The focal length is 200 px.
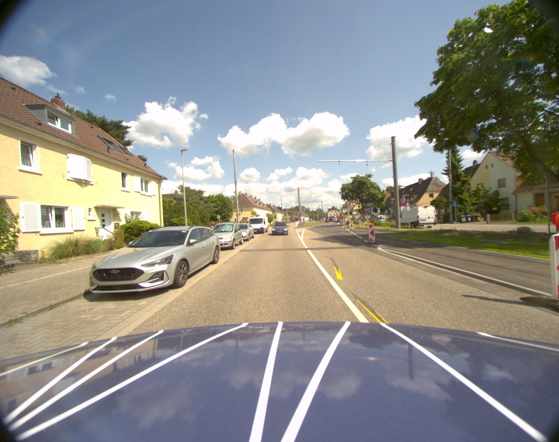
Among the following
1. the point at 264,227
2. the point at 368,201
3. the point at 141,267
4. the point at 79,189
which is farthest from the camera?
the point at 368,201

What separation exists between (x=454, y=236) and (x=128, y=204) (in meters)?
23.8

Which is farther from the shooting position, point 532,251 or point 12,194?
point 12,194

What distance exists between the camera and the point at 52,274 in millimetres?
7189

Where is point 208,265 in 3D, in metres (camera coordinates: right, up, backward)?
(-2.41, -1.51, -6.73)

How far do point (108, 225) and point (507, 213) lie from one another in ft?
139

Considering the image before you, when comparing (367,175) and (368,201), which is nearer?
(367,175)

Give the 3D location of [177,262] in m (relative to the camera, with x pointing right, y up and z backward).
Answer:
(-2.40, -0.98, -4.66)

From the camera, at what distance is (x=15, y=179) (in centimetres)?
885

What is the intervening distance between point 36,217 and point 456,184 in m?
39.7

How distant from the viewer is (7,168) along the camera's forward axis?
8626mm

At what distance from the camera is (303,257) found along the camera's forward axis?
922 cm

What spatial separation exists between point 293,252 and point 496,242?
1118 centimetres

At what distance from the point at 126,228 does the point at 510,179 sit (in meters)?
41.7

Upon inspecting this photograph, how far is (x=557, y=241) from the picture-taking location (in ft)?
29.2

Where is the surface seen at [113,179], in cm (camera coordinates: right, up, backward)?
(-1161, 288, -1398)

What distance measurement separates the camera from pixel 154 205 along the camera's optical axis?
18269 mm

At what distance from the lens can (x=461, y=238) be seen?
41.5 ft

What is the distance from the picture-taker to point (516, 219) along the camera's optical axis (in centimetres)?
2074

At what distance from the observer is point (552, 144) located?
33.4 ft

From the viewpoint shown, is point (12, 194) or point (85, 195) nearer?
point (12, 194)

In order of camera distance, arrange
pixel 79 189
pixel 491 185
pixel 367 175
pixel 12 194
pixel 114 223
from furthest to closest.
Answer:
pixel 367 175 → pixel 491 185 → pixel 114 223 → pixel 79 189 → pixel 12 194

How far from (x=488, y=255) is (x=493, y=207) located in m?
26.5
